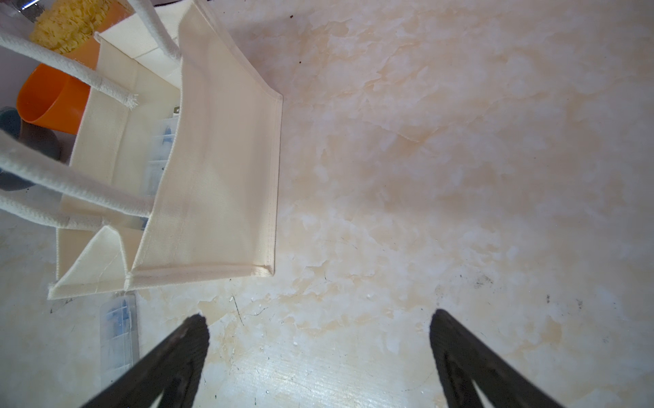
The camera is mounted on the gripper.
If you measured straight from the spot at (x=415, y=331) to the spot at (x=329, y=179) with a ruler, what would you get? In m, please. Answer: The spot at (x=329, y=179) lies at a distance from the spot at (x=415, y=331) of about 0.184 meters.
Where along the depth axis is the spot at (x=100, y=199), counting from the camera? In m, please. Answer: The distance from the camera to the spot at (x=100, y=199) comes out to 0.125 meters.
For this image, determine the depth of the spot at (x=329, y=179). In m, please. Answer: In camera coordinates, the spot at (x=329, y=179) has a depth of 0.295 meters.
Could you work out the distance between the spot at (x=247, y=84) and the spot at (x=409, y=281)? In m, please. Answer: The spot at (x=247, y=84) and the spot at (x=409, y=281) are 0.272 meters apart.
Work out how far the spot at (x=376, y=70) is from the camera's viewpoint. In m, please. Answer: The estimated depth of the spot at (x=376, y=70) from the camera is 0.314 meters.
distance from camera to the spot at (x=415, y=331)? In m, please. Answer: The distance from the camera to the spot at (x=415, y=331) comes out to 0.236 meters.
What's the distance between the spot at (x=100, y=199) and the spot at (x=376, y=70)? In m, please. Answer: In the real scene, the spot at (x=100, y=199) and the spot at (x=376, y=70) are separated by 0.319 meters, point to point.
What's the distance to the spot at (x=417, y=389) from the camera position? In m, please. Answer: The distance between the lens and the spot at (x=417, y=389) is 0.224 meters.
